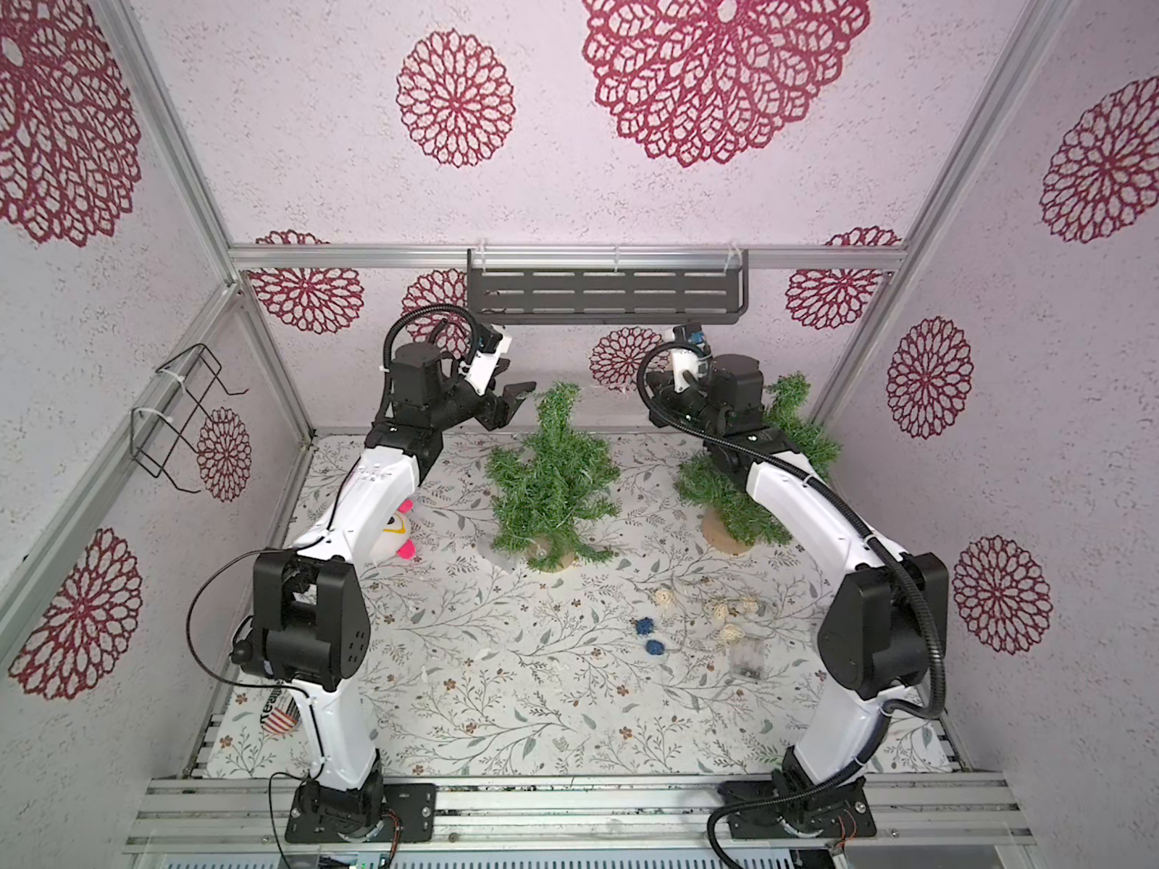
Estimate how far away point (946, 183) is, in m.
0.846
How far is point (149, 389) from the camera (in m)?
0.774
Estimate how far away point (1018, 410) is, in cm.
76.4
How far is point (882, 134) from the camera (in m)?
0.817
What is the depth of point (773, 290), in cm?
102.0
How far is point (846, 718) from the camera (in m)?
0.558
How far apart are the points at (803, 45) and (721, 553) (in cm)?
79.2
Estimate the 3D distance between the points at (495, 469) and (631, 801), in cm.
52.4
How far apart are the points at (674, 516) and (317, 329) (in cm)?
80.8
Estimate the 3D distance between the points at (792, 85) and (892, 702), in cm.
82.3
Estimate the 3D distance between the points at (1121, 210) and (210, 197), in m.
1.239
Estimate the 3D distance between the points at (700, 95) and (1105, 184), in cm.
50.6
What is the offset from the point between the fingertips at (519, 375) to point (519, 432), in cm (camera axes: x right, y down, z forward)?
0.0, 9.2, -3.1
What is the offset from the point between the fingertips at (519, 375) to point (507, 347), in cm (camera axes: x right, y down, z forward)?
-1.3, -1.7, -10.6
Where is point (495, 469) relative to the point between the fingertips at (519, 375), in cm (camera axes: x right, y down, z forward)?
-3.9, 14.7, 1.1
